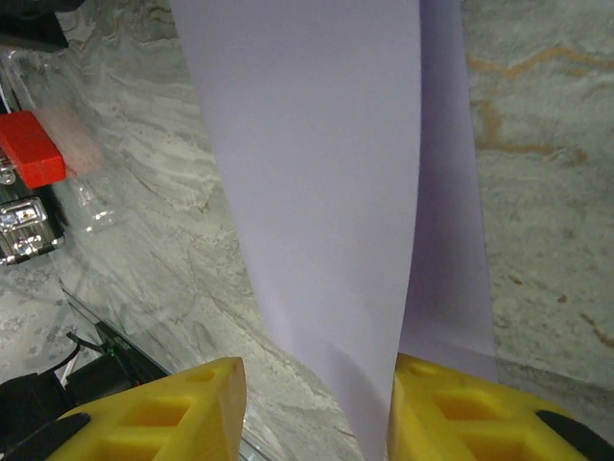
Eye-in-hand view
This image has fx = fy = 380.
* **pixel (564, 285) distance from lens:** 3.1 inches
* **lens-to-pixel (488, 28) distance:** 2.7 inches
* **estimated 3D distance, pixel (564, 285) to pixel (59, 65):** 11.2 inches
